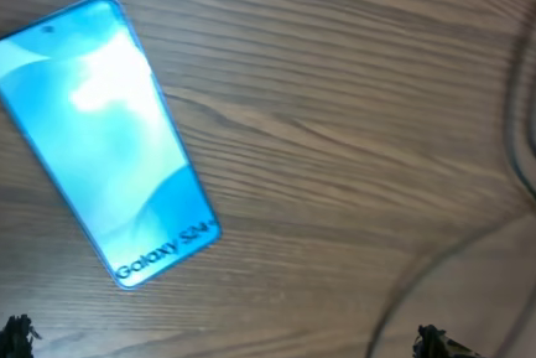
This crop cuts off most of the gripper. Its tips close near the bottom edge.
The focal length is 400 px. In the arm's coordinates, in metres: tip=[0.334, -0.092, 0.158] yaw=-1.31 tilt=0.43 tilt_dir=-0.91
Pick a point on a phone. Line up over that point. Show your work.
Phone: at (66, 67)
Spot straight below the gripper: (120, 192)
Offset right in the picture ≈ -0.023 m
Offset up in the picture ≈ 0.069 m
Picture right, in the arm's axes = (cos(yaw), sin(yaw)) = (cos(-1.31), sin(-1.31)) = (0.258, -0.966)
Picture up, in the arm's axes = (-sin(yaw), cos(yaw)) = (0.966, 0.258)
Move = offset right × picture right + offset up × picture up = -0.023 × (0.258, -0.966) + 0.069 × (0.966, 0.258) = (0.061, 0.040) m
Target = tip + move = (0.334, -0.092) + (0.061, 0.040) = (0.395, -0.052) m
Length of the move = √(0.061² + 0.040²) = 0.073 m
Already lined up (within 0.02 m)? 0.073 ≥ 0.02, so no
